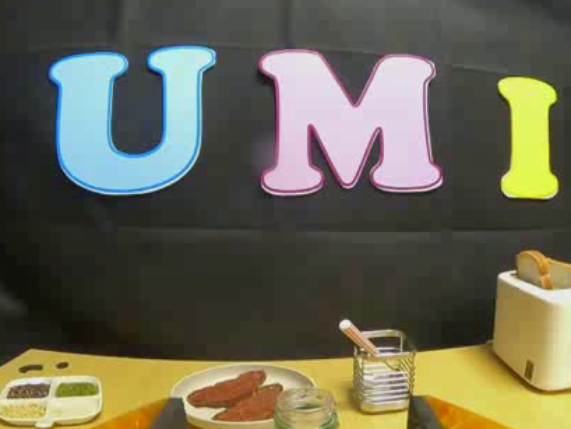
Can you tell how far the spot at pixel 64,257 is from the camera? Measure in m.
0.764 meters

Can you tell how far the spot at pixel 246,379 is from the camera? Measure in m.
0.616 meters

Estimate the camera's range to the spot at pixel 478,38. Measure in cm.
85.4 centimeters

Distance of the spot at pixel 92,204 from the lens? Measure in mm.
768 millimeters

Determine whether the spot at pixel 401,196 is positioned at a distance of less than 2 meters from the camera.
yes

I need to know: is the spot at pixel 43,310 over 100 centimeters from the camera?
no

